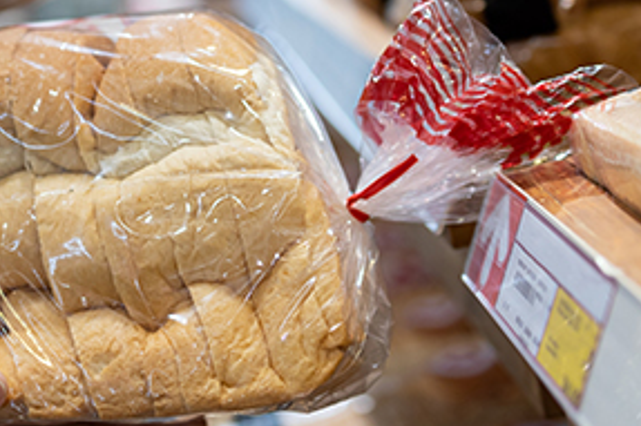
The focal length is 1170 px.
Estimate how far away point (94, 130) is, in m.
0.42
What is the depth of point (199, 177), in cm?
40.2
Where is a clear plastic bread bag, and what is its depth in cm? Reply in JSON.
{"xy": [3, 233], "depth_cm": 41.6}
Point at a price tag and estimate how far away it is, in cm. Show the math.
Position in the image: (539, 288)
Opposite edges: (492, 186), (584, 395)
Apparent size = sqrt((584 - 492)^2 + (395 - 186)^2) = 228 px
True size: about 6.6 cm
Distance from the camera = focal length * true size / apparent size = 1170 * 6.6 / 228 = 33.9 cm
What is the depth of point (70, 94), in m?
0.42
